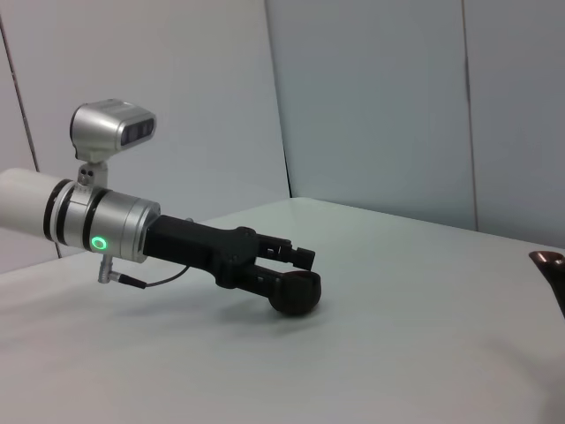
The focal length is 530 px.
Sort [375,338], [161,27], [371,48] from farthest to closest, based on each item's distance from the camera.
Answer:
1. [161,27]
2. [371,48]
3. [375,338]

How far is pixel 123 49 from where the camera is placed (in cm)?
78.3

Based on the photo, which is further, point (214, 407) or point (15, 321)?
point (15, 321)

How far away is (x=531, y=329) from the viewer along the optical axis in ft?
1.33

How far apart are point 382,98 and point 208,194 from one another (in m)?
0.33

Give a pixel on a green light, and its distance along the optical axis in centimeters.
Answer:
[99,244], 45.0 centimeters

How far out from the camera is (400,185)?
0.76 m

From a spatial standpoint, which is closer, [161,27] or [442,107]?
[442,107]

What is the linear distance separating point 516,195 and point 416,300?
0.22m

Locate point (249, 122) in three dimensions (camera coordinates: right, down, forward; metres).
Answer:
(-0.066, -0.155, 0.908)

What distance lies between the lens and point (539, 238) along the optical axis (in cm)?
60.4

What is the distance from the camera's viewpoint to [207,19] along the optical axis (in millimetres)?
844

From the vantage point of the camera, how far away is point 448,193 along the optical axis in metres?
0.70

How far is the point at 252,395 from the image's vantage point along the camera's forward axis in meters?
0.37

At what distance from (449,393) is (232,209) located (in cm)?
62.1

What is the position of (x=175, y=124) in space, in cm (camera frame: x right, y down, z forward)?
(-17.7, -13.9, 84.0)

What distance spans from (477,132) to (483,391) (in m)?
0.38

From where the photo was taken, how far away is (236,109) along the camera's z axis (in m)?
0.89
